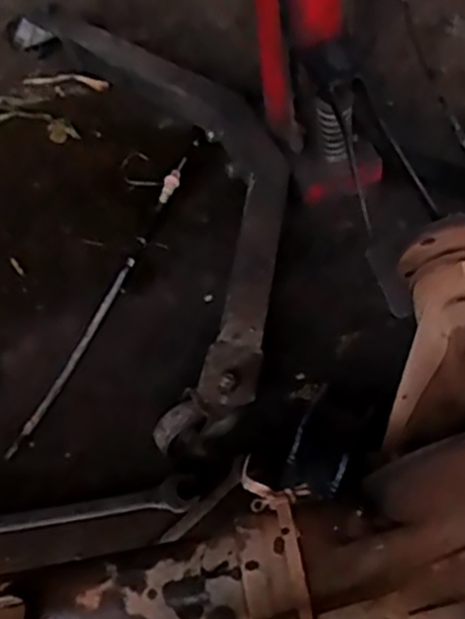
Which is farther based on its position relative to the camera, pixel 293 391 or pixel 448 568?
pixel 293 391

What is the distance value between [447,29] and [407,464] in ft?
3.07

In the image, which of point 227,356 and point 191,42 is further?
point 191,42

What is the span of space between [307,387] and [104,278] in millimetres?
304

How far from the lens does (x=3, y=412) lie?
2.759ft

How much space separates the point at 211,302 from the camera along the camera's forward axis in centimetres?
91.9

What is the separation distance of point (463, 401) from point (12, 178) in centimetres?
73.9

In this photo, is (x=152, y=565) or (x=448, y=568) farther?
(x=152, y=565)

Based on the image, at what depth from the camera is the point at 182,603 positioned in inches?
20.85

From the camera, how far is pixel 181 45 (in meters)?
1.23

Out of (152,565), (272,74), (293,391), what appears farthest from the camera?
(272,74)

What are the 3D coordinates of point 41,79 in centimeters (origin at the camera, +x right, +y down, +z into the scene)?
(-29.6, -35.7, 117.5)

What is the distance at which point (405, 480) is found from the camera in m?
0.51

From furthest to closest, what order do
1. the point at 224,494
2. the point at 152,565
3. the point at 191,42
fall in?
the point at 191,42
the point at 224,494
the point at 152,565

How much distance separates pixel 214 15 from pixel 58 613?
3.365 ft

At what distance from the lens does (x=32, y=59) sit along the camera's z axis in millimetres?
1196

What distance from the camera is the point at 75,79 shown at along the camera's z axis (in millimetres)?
1163

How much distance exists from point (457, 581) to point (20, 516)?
47.5cm

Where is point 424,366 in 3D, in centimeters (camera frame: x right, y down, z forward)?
(16.6, 4.9, 62.5)

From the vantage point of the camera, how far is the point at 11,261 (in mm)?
972

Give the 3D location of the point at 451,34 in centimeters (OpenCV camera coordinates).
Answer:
(35.8, -44.9, 119.5)

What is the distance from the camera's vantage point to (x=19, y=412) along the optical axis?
2.742 feet

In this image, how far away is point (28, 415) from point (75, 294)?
0.18m
